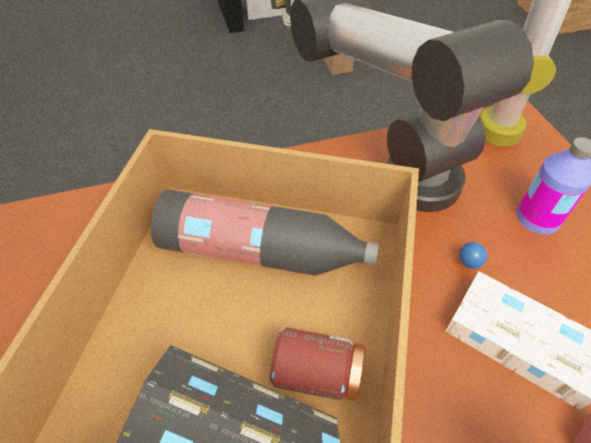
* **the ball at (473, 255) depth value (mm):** 631
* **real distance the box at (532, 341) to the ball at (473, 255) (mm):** 138
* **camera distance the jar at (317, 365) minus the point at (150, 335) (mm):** -99
